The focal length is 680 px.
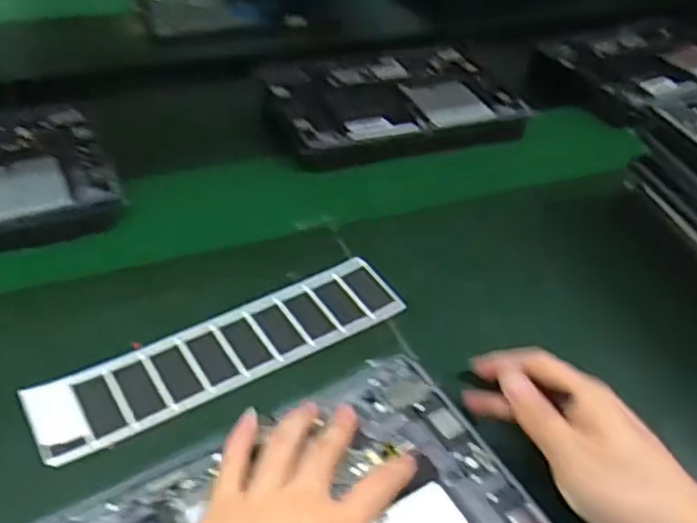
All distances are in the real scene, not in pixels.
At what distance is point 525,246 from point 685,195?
0.415ft

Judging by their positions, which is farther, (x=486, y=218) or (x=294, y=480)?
(x=486, y=218)

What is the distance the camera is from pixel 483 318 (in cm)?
53.2

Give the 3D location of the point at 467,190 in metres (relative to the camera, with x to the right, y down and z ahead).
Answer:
(0.105, -0.063, 0.611)

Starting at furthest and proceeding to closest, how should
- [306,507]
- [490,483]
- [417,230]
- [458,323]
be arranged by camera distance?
[417,230]
[458,323]
[490,483]
[306,507]

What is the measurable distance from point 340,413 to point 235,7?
0.677 meters

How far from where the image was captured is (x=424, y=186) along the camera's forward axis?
0.622 meters

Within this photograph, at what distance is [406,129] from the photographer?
0.678 meters

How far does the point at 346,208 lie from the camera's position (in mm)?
605

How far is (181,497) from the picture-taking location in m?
0.370

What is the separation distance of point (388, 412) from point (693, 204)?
0.999ft

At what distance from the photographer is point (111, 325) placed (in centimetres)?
48.0

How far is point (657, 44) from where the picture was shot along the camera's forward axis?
2.847 feet

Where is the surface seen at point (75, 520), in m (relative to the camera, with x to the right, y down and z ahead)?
(-0.145, 0.138, 0.353)

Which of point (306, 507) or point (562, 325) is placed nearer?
point (306, 507)

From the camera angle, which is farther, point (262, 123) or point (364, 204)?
point (262, 123)

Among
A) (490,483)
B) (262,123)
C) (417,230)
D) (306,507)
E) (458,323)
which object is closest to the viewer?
(306,507)

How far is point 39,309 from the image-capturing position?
46.6 centimetres

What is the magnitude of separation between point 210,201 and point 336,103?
0.598 ft

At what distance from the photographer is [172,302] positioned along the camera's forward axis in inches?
19.87

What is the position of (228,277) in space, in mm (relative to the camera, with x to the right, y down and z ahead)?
(-93, 13, 524)

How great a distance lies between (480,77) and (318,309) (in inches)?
15.47

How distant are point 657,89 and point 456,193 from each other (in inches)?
12.79
